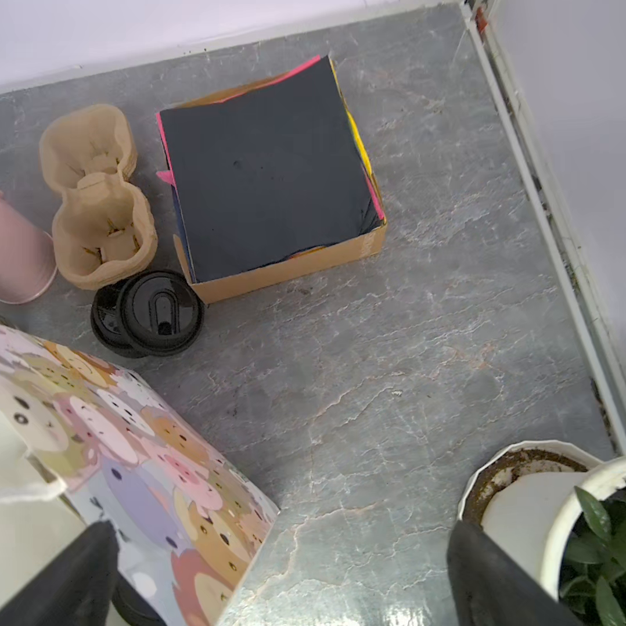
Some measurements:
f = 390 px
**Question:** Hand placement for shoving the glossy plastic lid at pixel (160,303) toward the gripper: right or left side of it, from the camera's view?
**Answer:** Left

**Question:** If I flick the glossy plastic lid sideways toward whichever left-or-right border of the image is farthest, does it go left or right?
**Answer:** Right

